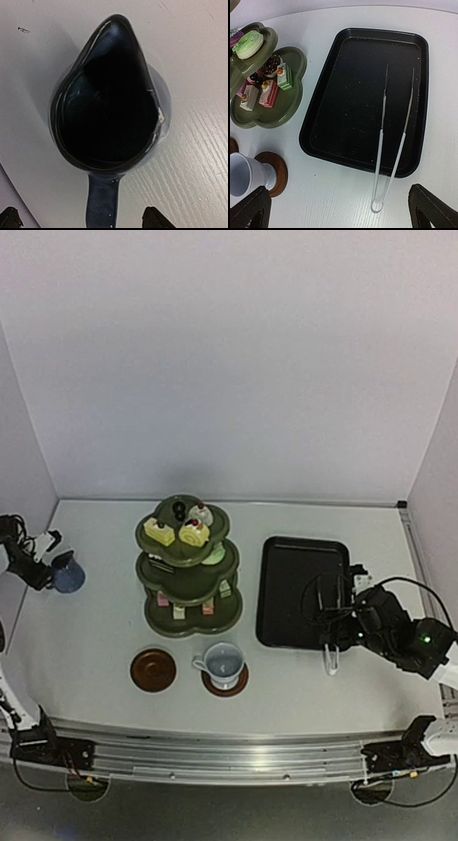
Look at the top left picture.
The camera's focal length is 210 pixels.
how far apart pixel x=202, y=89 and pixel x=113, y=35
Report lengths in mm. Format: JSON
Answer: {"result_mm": 116}
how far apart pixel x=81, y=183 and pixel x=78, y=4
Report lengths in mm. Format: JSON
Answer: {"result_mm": 168}
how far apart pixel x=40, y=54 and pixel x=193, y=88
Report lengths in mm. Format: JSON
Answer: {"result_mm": 143}
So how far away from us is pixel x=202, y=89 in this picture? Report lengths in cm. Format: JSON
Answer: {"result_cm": 17.2}
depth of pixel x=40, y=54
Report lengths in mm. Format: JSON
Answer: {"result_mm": 179}
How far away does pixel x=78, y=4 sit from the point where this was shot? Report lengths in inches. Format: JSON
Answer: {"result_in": 6.9}
